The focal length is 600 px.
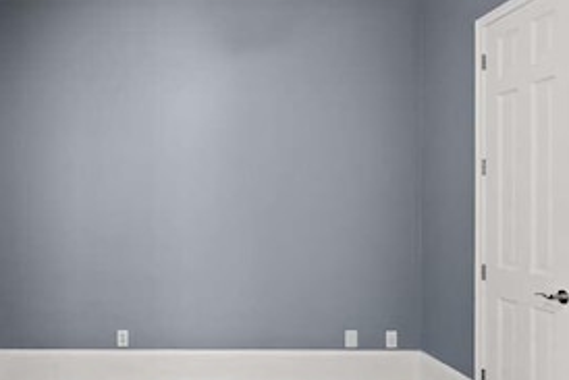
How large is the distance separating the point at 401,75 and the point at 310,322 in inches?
78.4

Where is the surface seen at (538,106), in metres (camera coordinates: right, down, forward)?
(1.27, -0.43, 3.49)

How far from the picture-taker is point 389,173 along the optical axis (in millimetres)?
4801

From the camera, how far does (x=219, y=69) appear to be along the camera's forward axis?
4526 mm

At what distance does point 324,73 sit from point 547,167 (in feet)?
5.98

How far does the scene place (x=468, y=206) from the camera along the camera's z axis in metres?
4.14

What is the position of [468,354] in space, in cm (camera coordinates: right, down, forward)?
(111, 104, 410)

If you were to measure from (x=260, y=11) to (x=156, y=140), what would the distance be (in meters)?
1.24

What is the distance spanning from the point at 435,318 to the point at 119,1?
10.7 feet

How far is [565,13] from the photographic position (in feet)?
10.7

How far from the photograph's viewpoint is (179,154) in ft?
14.6

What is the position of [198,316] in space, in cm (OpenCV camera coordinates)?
(-67, 95, 442)

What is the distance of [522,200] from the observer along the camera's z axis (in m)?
3.60

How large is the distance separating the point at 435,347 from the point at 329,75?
2.12m

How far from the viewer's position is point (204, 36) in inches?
177

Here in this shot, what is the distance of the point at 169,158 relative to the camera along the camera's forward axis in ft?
14.5

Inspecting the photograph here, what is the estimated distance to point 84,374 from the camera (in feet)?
13.8

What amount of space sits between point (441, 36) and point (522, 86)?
3.49ft
